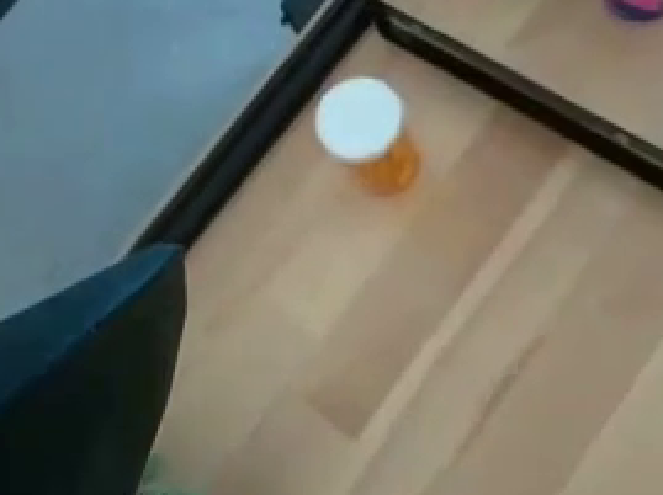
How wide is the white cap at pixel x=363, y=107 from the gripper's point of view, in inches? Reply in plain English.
Somewhere near 1.7 inches.
